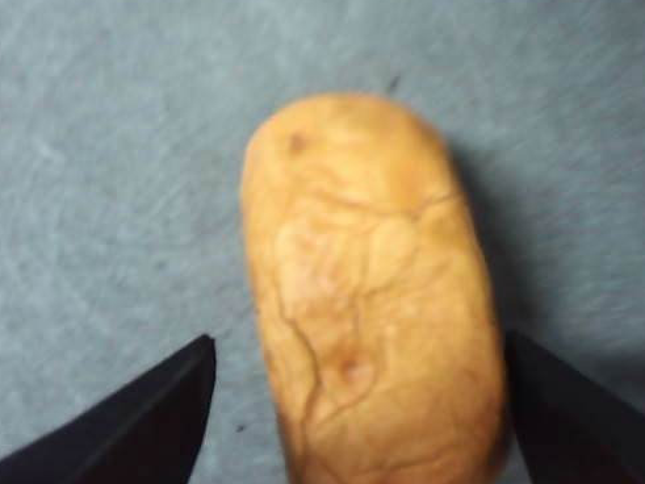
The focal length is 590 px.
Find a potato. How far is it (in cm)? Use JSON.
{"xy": [369, 275], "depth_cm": 10.5}
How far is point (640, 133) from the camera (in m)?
0.15
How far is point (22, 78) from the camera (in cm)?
17.7
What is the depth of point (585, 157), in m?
0.15
